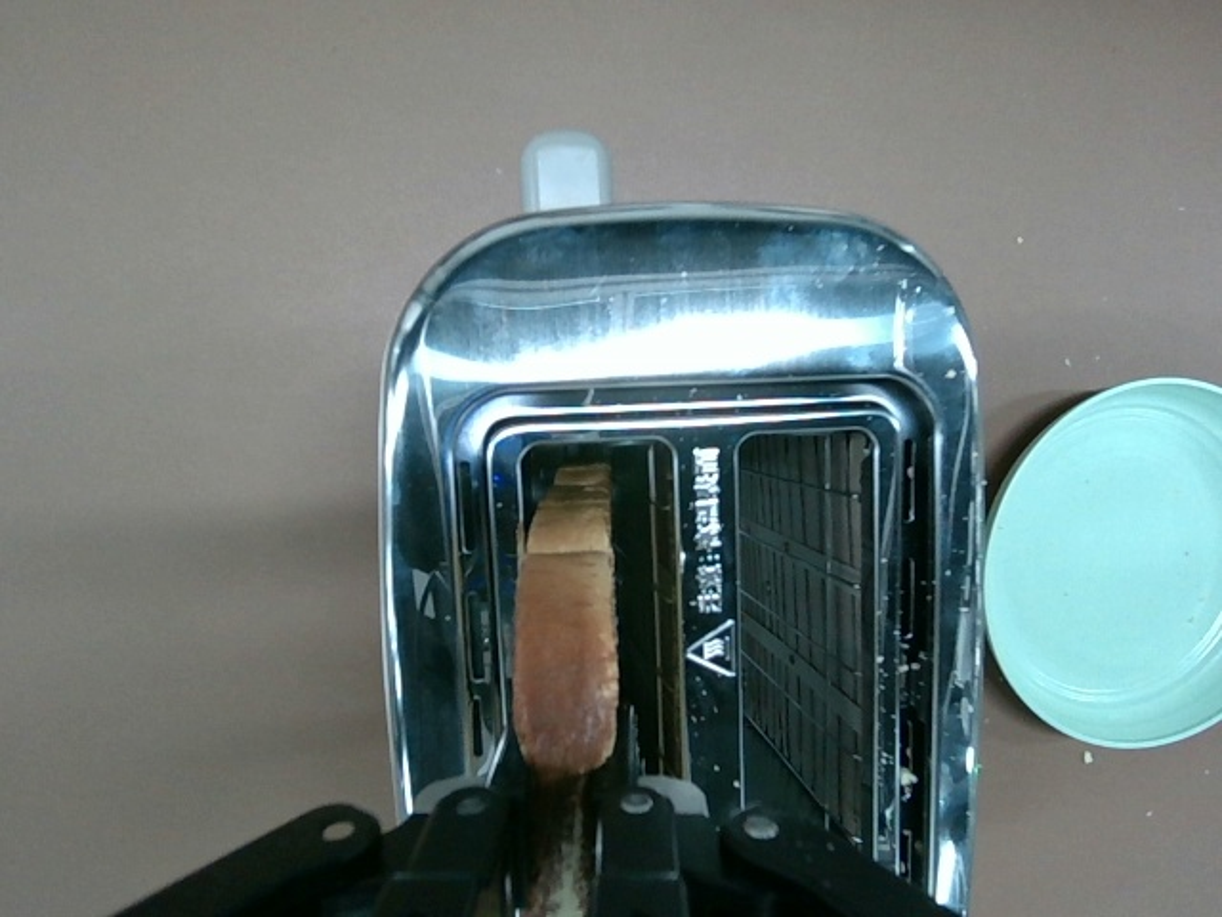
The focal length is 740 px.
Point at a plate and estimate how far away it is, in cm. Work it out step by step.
Pixel: (1104, 526)
Edges: (1102, 394), (1102, 744)
Size in the image = 744 - 394 = 350 px
True size: about 19.1 cm
Depth = focal length * true size / size in the image = 740 * 19.1 / 350 = 40.4 cm
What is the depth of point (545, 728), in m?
0.129
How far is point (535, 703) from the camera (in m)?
0.130
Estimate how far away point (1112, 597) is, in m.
0.409
